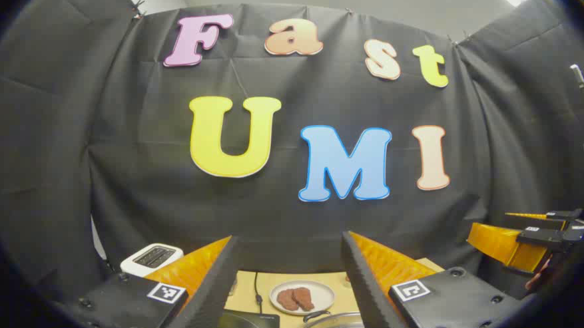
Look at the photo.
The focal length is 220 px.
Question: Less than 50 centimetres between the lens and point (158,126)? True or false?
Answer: False

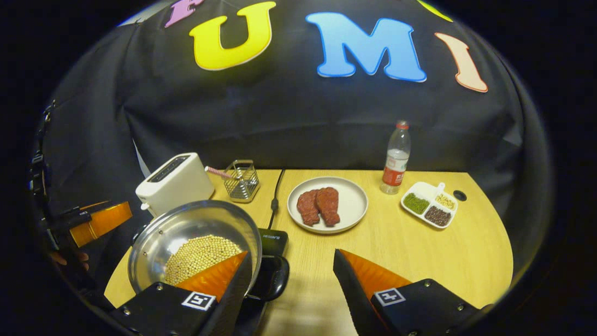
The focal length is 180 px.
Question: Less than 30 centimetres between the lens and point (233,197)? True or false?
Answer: False

